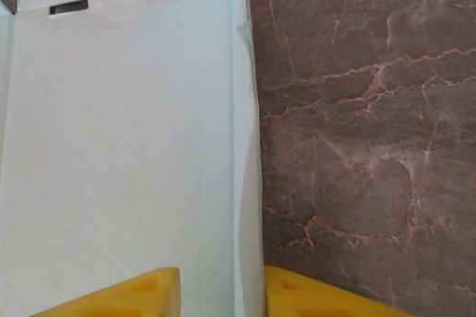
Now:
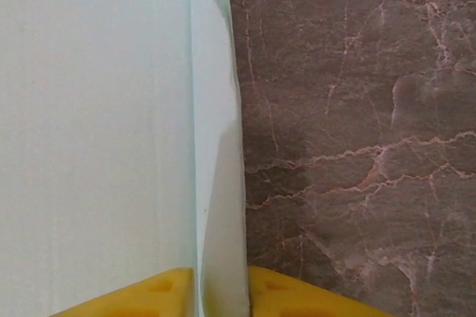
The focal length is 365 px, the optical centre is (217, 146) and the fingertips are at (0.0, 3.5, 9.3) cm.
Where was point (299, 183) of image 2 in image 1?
[312, 96]
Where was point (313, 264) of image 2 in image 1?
[325, 160]
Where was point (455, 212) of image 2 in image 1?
[445, 113]
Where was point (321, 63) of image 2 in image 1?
[328, 5]
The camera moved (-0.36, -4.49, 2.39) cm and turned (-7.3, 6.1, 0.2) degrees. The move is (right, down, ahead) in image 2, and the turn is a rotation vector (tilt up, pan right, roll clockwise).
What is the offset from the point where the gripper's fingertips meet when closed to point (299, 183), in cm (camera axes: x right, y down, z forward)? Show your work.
Same point in image 1: (312, 96)
Lens distortion: small
Corrected for the turn = (312, 96) rotated by (7.3, -6.1, -0.2) degrees = (273, 49)
Parallax in y = 49 - 183 = -134 px
Pixels from centre = 49 - 146 = -97 px
Depth = (focal length * move down - pixels from centre * move ahead) / parallax = (365 * (-4.49) - (-97) * 2.39) / (-134) = (-1638.85 - (-231.83)) / (-134) = -1407.02 / (-134) = 10.5 cm
Right of the camera = (x - centre x) * depth / focal length = (299 - 217) * 10.5 / 365 = 2.4 cm
Down from the camera = (y - centre y) * depth / focal length = (183 - 146) * 10.5 / 365 = 1.1 cm
From the fingertips = (right, down, depth) - fingertips = (2.4, 1.1, 10.5) - (0.0, 3.5, 9.3) = (2.4, -2.4, 1.2) cm
Between the fingers? no
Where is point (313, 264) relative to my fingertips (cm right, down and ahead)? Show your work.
Same point in image 1: (325, 160)
Lens distortion: small
Corrected for the turn = (325, 160) rotated by (7.3, -6.1, -0.2) degrees = (284, 113)
Parallax in y = 113 - 264 = -151 px
Pixels from centre = 113 - 146 = -33 px
Depth = (focal length * move down - pixels from centre * move ahead) / parallax = (365 * (-4.49) - (-33) * 2.39) / (-151) = (-1638.85 - (-78.87)) / (-151) = -1559.98 / (-151) = 10.3 cm
Right of the camera = (x - centre x) * depth / focal length = (313 - 217) * 10.3 / 365 = 2.7 cm
Down from the camera = (y - centre y) * depth / focal length = (264 - 146) * 10.3 / 365 = 3.3 cm
From the fingertips = (right, down, depth) - fingertips = (2.7, 3.3, 10.3) - (0.0, 3.5, 9.3) = (2.7, -0.2, 1.0) cm
Between the fingers? maybe
